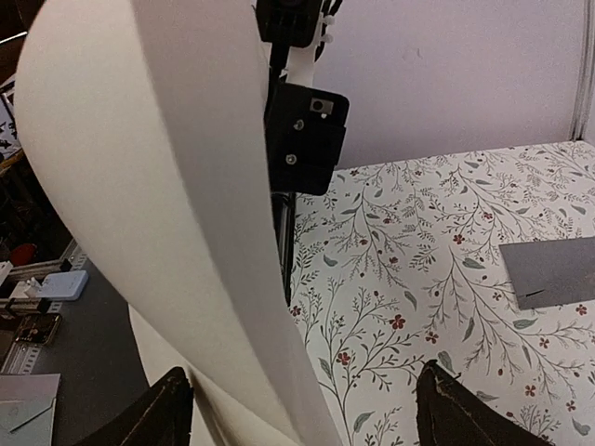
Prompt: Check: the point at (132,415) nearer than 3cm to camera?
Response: no

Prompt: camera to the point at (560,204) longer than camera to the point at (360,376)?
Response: yes

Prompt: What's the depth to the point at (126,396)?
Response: 33.5cm

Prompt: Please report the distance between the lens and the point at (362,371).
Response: 31.4cm

